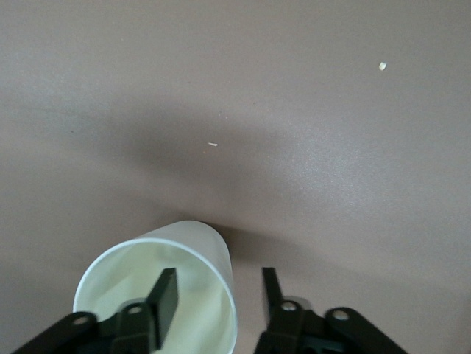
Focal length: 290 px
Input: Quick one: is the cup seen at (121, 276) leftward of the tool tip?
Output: Yep
